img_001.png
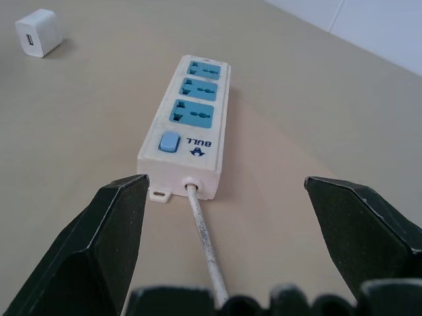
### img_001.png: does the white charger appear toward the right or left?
Left

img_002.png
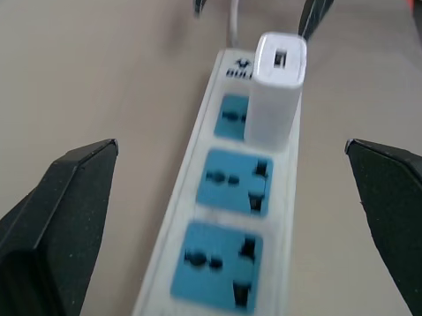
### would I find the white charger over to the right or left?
Right

